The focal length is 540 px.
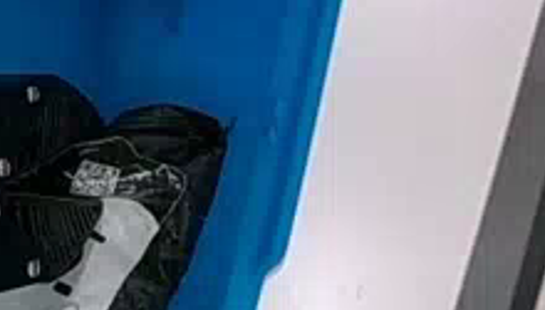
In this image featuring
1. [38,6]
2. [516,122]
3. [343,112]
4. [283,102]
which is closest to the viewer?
[283,102]

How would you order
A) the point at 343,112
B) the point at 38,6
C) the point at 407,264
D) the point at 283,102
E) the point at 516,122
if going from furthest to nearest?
the point at 516,122, the point at 407,264, the point at 343,112, the point at 38,6, the point at 283,102

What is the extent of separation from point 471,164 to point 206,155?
192 mm

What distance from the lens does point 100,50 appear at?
215mm

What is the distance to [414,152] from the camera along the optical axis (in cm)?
29.3

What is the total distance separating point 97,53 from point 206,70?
46 mm

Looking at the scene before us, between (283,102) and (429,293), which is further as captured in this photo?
(429,293)

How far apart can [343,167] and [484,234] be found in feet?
4.254

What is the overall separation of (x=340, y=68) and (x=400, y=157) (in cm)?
6.3

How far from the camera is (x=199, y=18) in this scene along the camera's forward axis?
8.31 inches

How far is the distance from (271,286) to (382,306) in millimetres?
78

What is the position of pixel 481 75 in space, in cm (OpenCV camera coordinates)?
(11.8, -4.4, 30.7)

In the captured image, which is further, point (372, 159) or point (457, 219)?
point (457, 219)

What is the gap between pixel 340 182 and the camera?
0.273m

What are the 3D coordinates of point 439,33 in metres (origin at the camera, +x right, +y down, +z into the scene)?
(0.088, -0.063, 0.286)

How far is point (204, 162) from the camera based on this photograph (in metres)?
0.185

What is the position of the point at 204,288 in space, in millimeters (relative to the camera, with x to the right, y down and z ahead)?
(-24, 48, 189)

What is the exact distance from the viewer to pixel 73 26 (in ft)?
0.686

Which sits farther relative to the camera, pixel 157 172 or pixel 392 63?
pixel 392 63

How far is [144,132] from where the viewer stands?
186mm

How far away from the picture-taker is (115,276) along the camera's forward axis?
0.558 ft

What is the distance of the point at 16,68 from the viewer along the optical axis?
0.662 ft
